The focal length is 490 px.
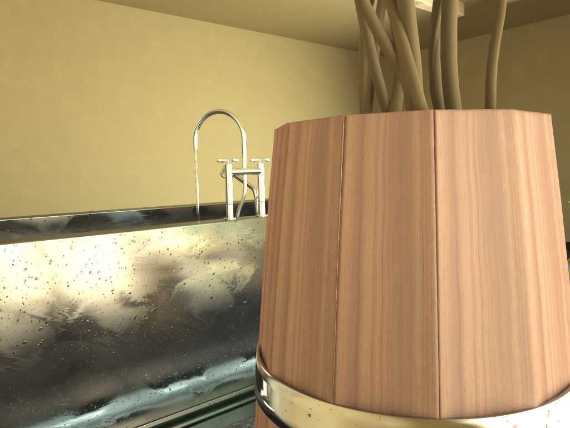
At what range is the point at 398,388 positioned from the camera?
26cm

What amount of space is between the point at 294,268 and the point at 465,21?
6.42 m

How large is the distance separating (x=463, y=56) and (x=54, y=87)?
5182mm

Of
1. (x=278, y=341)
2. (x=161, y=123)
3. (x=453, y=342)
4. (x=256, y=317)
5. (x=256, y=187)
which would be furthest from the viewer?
(x=256, y=187)

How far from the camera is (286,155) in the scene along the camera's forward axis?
0.31 m

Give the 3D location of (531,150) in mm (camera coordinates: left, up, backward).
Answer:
(-136, 31, -273)

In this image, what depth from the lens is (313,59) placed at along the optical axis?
6.73 meters

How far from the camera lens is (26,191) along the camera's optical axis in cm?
454

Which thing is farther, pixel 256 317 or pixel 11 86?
pixel 11 86

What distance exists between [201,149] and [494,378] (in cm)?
559

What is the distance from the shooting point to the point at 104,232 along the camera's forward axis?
168 centimetres

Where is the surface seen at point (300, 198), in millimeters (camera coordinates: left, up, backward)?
(-9, 5, -294)

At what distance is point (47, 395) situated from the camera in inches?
61.2

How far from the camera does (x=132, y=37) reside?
512 cm

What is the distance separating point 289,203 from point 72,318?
1.51 m

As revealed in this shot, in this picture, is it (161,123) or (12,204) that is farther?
(161,123)

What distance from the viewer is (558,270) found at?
29 cm

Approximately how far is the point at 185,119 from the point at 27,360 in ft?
14.1

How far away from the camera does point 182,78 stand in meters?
5.50

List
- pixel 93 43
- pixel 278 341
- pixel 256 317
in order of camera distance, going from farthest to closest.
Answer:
pixel 93 43, pixel 256 317, pixel 278 341

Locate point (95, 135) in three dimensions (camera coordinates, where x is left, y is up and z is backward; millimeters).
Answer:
(1887, 709, -4915)

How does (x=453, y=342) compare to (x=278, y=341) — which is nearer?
(x=453, y=342)

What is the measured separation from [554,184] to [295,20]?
19.0 ft
